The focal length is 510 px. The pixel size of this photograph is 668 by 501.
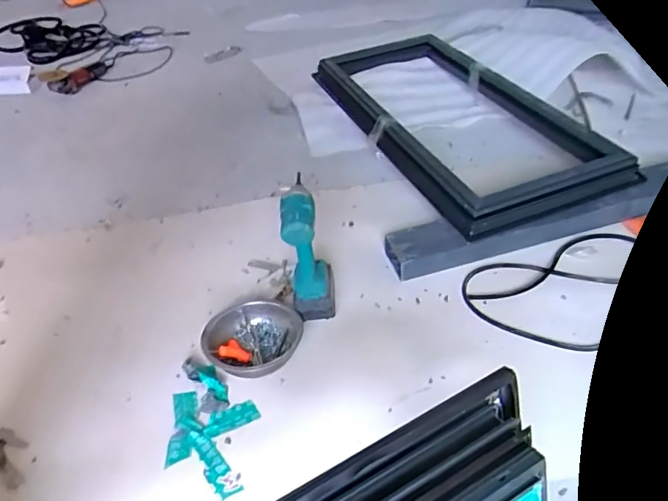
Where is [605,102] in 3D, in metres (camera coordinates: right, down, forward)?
(0.803, -0.437, 1.517)

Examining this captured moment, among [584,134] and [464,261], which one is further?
[584,134]

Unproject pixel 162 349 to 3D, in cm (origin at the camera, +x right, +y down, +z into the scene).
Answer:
(-34.0, 19.5, 101.3)

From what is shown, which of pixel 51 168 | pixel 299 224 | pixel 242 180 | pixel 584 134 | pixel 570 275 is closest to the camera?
pixel 299 224

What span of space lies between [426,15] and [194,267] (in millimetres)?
1901

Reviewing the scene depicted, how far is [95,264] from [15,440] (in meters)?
0.468

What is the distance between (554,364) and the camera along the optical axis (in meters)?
0.945

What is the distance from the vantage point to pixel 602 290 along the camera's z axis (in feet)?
3.303

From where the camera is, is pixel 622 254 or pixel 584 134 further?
pixel 584 134

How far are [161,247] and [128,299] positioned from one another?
0.173 meters

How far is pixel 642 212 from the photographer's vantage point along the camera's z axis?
3.716 feet

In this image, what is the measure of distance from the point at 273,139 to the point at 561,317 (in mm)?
1044

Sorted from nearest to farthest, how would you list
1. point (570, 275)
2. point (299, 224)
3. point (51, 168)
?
point (299, 224) < point (570, 275) < point (51, 168)

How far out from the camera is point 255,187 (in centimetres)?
142.0

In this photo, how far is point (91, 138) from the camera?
1804 mm

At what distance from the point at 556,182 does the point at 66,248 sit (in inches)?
46.03

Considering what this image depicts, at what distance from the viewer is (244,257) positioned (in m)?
1.211

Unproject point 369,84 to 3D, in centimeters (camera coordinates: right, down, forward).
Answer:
(11.7, -54.5, 168.2)

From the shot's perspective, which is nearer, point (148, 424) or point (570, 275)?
point (148, 424)

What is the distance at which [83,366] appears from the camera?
0.996m

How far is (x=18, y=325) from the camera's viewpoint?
3.552 ft

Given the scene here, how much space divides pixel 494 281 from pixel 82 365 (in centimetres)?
84.5

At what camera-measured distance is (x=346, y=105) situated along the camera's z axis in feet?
5.121
